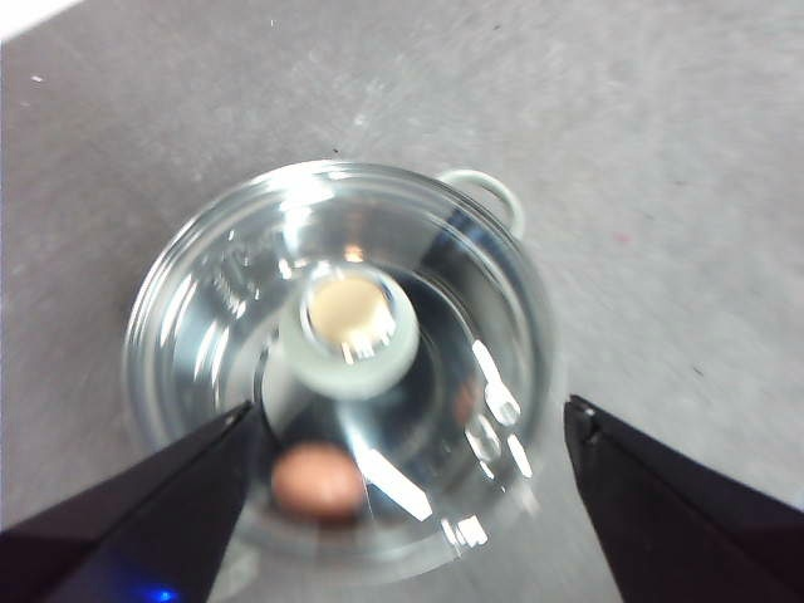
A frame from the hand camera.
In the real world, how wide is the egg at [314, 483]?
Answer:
Close to 0.054 m.
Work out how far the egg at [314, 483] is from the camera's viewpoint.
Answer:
Looks like 0.335 m.
